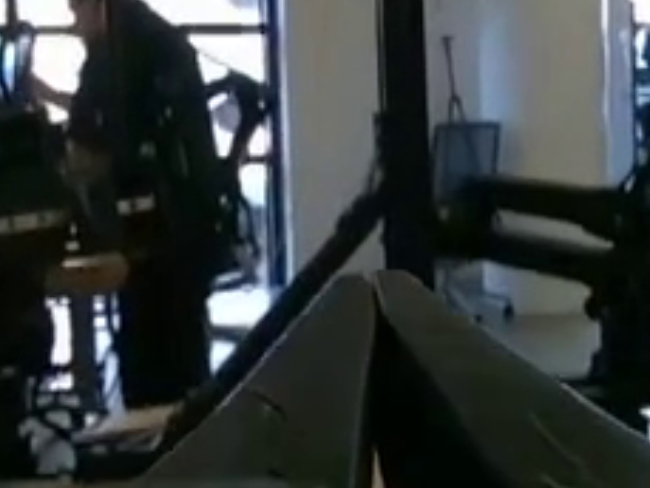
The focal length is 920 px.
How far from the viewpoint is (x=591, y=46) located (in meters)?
4.563

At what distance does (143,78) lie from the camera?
2233 millimetres

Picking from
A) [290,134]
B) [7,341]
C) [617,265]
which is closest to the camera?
[7,341]

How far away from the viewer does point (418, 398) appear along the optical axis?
0.272ft

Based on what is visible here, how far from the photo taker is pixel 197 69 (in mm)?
2303

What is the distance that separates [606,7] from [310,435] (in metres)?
4.810

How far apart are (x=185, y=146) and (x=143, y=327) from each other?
0.451 metres

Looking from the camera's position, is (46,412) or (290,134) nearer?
(46,412)

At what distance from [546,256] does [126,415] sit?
47.3cm

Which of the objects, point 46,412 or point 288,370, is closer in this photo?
point 288,370

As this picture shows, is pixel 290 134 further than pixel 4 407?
Yes

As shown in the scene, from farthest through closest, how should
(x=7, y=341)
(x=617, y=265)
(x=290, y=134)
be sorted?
(x=290, y=134) → (x=617, y=265) → (x=7, y=341)

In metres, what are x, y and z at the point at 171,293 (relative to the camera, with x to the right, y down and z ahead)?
(-0.349, 0.109, 2.091)

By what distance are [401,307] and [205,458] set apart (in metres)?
0.036

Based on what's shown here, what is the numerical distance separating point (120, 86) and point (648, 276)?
5.128 feet

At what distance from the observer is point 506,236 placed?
3.406 ft

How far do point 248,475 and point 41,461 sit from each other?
755 mm

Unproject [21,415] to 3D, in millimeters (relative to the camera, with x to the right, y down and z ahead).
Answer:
(-244, 136, 743)

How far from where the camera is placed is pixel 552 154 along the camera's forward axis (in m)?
4.691

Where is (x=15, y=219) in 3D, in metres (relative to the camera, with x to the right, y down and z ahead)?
(-0.206, -0.016, 0.603)

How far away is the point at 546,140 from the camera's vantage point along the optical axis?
4.699m

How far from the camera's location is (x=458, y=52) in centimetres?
489.4

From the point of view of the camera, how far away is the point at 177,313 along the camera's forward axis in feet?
6.884
